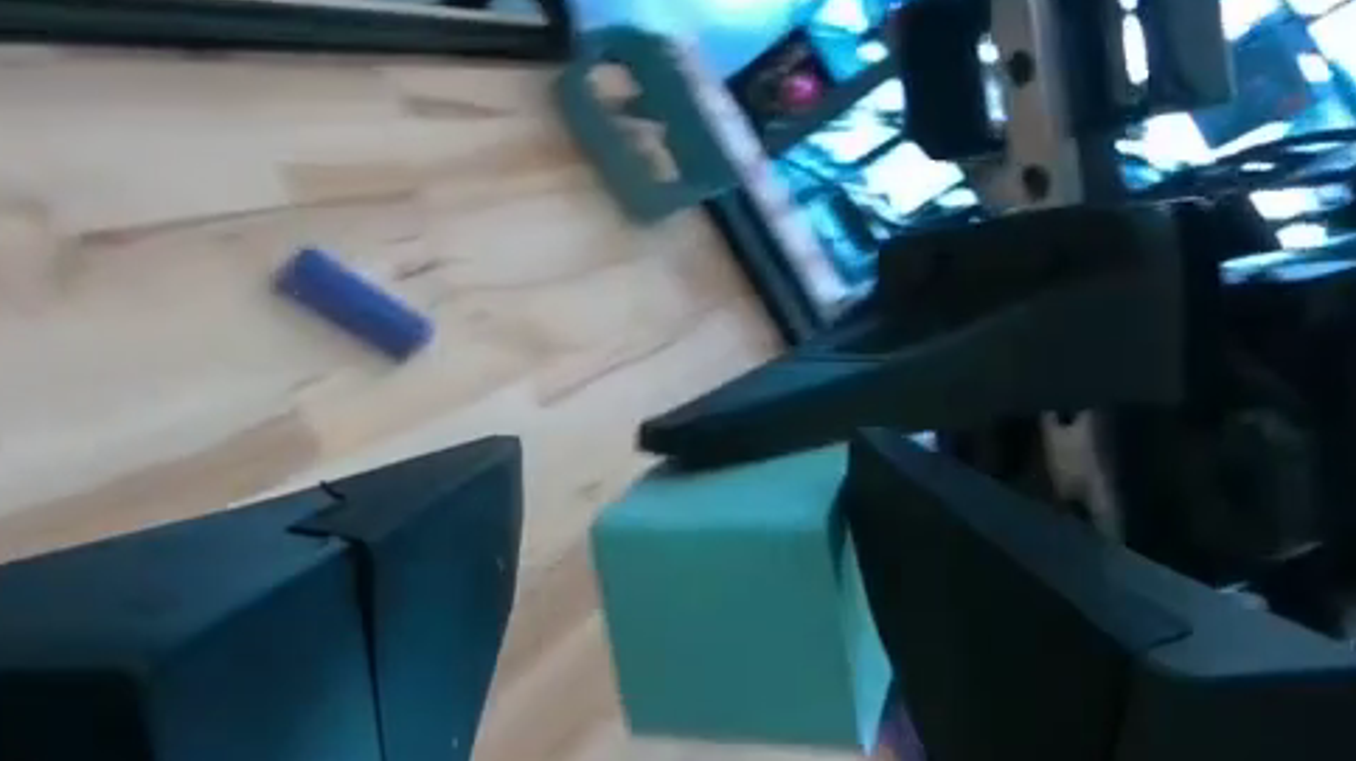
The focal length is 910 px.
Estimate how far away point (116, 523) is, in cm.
33.3
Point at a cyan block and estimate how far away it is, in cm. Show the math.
Pixel: (739, 624)
Opposite edges: (715, 472), (766, 742)
Span in pixels = √((766 − 715)² + (742 − 472)²) = 275 px
Real span ≈ 3.6 cm
Depth = focal length × real span ÷ span in pixels = 910 × 3.6 ÷ 275 = 11.9 cm
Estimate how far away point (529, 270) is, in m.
0.583
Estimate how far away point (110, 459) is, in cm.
34.2
